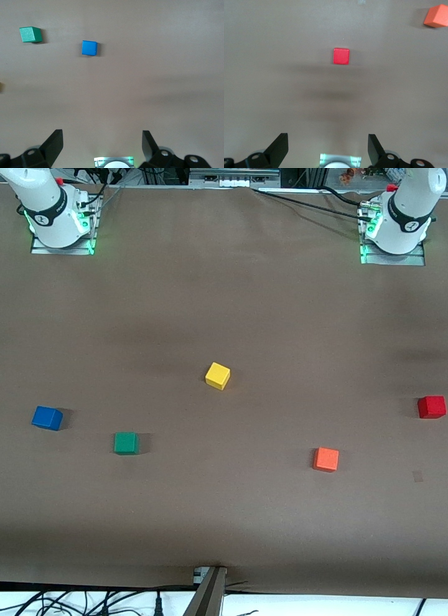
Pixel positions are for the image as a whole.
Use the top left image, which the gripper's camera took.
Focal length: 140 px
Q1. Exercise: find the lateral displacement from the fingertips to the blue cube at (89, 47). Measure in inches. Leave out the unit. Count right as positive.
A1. -2.8

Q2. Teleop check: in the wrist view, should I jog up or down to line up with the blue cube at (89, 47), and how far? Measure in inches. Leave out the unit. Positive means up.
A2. 6.0

